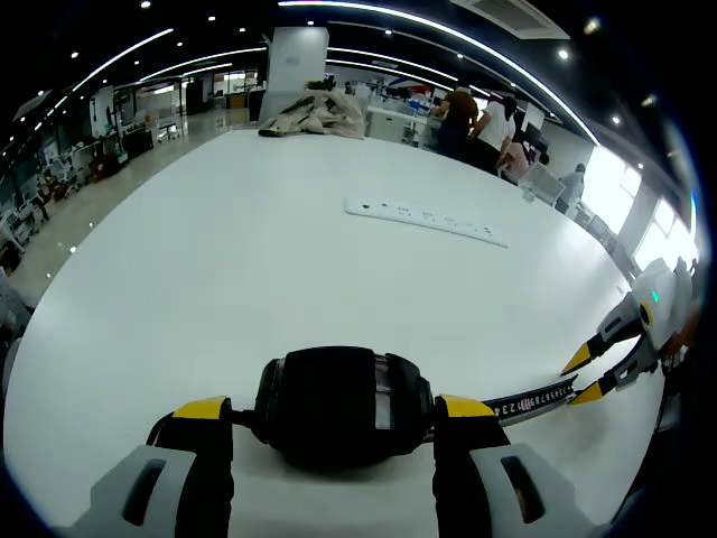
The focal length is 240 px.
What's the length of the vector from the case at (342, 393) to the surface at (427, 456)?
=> 4.5 in or so.
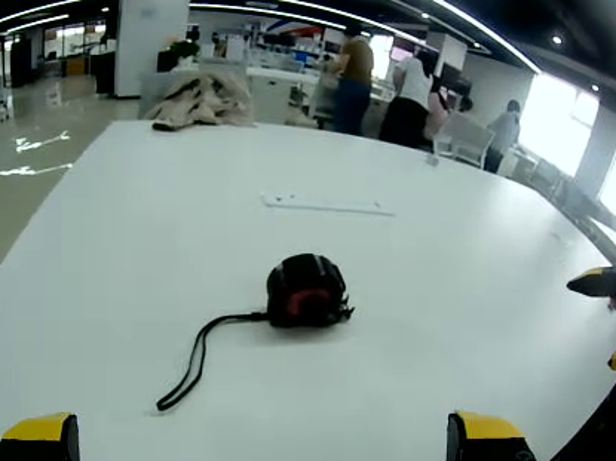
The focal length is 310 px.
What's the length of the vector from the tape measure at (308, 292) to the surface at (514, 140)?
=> 186.7 in or so.
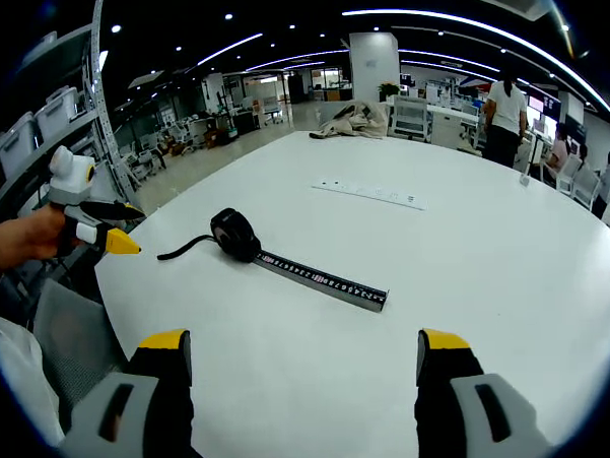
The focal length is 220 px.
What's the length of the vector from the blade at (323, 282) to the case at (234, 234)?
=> 6.4 in or so.
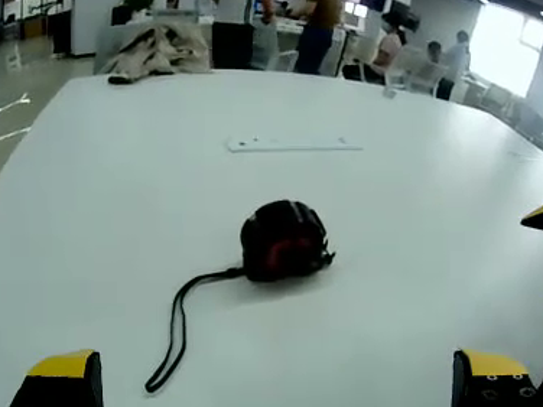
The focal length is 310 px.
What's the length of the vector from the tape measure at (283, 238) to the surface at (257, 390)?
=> 5.7 in or so.
